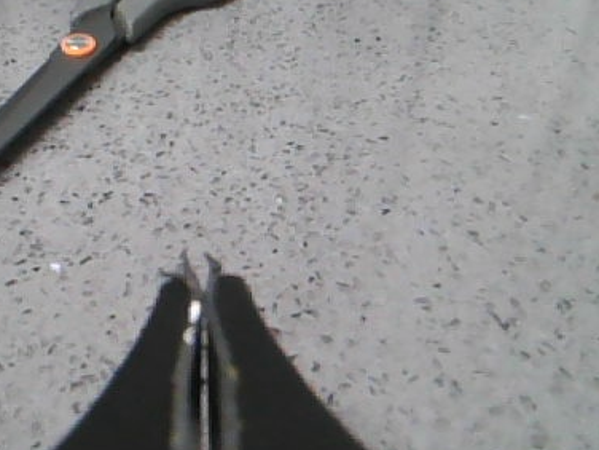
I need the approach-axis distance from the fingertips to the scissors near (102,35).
14.3 centimetres
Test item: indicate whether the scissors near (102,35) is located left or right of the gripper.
left
